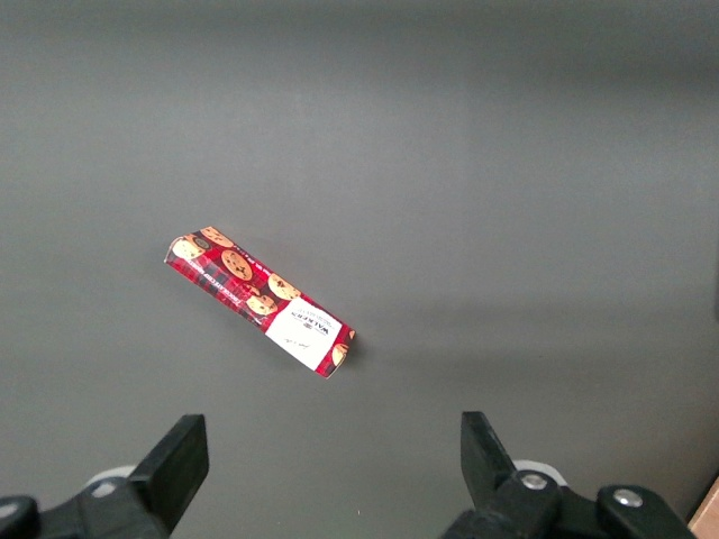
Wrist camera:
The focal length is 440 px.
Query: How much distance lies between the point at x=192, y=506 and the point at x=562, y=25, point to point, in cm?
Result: 81.1
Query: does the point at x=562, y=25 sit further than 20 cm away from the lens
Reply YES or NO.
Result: YES
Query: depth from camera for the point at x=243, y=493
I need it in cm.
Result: 61.1
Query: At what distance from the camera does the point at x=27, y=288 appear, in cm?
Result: 55.2
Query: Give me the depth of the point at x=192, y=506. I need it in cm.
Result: 64.6
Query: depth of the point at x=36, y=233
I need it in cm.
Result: 54.1
